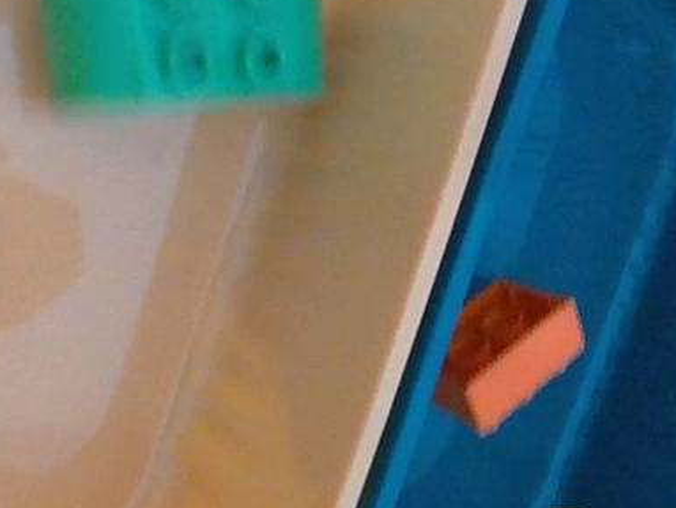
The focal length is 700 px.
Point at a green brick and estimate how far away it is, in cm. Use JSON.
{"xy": [177, 23], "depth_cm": 13.0}
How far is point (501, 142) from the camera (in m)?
0.15
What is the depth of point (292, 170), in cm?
19.1
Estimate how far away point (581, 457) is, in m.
0.28
